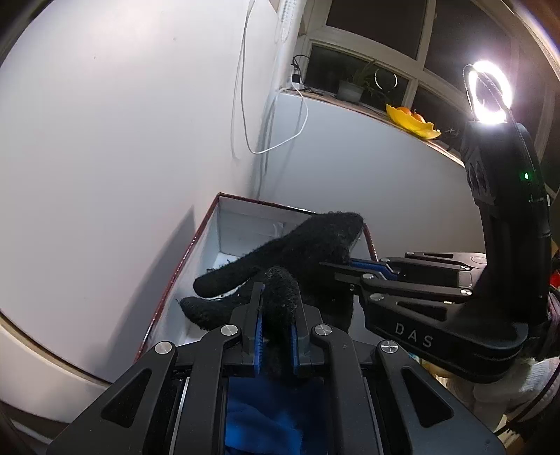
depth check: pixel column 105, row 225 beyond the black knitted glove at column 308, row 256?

no

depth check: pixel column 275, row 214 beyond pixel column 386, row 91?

no

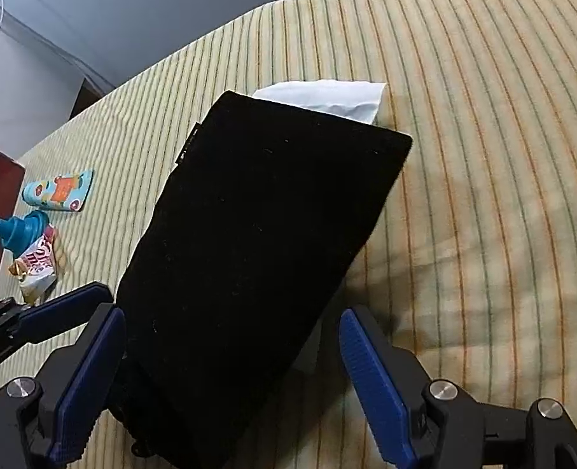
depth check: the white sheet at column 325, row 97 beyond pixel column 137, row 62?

no

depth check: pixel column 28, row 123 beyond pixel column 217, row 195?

yes

